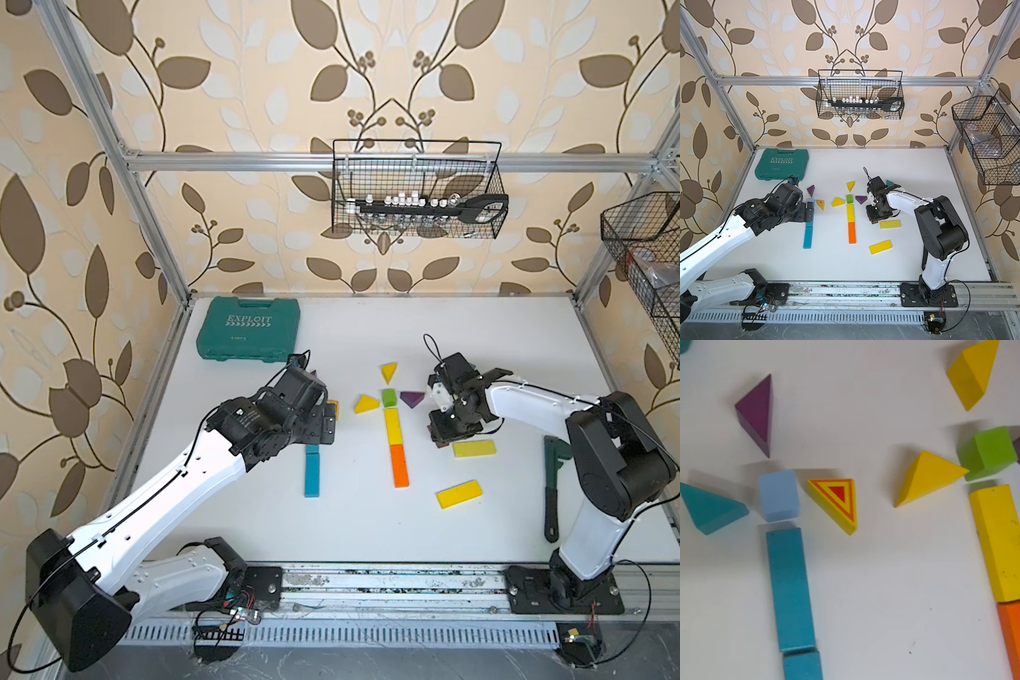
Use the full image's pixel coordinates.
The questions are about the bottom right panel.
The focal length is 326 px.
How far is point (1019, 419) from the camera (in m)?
0.303
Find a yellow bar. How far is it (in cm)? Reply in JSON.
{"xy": [1003, 541], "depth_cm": 27.3}
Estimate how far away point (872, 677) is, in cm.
26.5
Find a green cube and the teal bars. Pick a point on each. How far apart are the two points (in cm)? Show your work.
Green cube: pixel (989, 449), depth ≈ 26.7 cm
Teal bars: pixel (788, 588), depth ≈ 25.9 cm
Gap across the image ≈ 19.5 cm
Depth gap = 26.7 − 25.9 = 0.8 cm
Straight-line distance = √(gap across the image² + depth gap²) = √(19.5² + 0.8²) = 19.5 cm
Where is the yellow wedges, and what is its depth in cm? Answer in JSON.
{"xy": [926, 478], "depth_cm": 26.4}
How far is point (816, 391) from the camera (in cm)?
29.9
